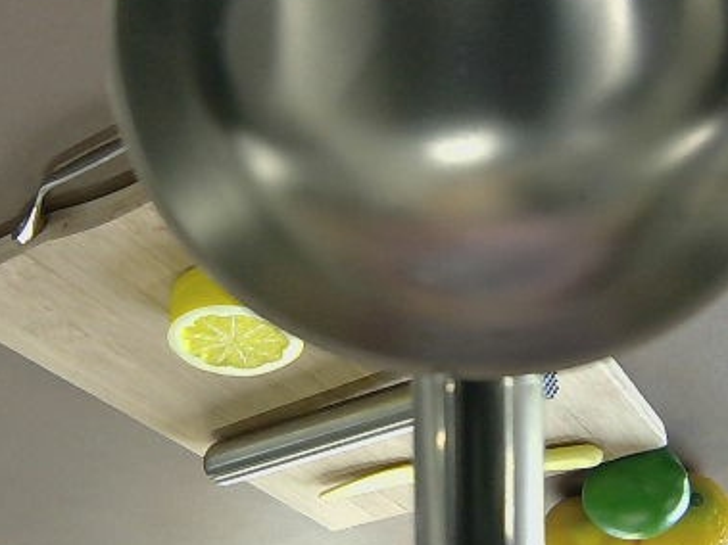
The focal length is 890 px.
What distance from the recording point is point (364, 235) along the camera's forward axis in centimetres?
10.0

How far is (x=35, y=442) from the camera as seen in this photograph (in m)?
0.552

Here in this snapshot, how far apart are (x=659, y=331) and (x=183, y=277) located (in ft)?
0.973

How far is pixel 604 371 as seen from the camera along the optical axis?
1.505 ft

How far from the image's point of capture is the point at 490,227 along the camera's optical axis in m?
0.099

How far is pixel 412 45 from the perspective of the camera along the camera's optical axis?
91mm

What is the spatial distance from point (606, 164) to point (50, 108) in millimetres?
284

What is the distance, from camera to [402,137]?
0.094m

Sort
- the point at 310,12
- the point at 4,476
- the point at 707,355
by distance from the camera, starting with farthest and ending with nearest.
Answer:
the point at 4,476 → the point at 707,355 → the point at 310,12

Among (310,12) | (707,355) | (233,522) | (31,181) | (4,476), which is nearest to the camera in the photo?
(310,12)

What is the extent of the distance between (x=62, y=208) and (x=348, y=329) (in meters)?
0.297

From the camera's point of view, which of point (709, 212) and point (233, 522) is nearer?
point (709, 212)

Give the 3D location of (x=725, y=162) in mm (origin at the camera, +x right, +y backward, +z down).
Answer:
(42, -101, -13)

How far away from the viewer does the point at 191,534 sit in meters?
0.670

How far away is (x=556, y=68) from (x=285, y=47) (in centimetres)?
2.9

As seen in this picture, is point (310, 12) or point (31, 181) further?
point (31, 181)

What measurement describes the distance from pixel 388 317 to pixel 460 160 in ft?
0.075

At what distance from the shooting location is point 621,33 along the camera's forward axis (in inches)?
3.67

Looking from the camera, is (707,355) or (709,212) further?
(707,355)

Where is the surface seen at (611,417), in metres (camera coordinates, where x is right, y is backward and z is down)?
(0.138, -0.496, 0.081)

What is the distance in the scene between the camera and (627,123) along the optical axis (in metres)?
0.096

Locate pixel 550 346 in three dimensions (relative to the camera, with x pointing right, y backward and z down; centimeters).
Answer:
(2.3, -10.9, 0.9)

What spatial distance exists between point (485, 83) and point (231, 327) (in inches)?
12.03
